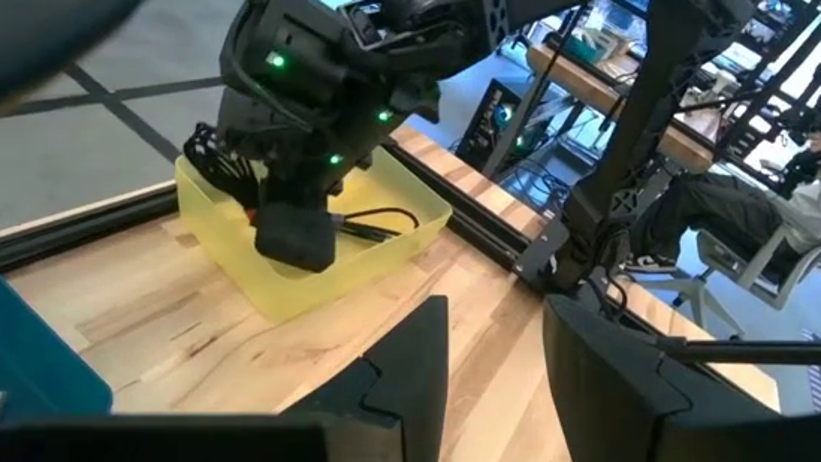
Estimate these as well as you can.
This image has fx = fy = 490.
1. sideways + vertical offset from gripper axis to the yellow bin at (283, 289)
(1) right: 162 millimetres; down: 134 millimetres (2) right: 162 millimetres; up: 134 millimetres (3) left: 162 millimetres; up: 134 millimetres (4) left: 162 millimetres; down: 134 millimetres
(4) left: 162 millimetres; down: 134 millimetres
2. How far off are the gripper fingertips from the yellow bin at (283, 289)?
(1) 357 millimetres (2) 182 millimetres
(1) 357 millimetres
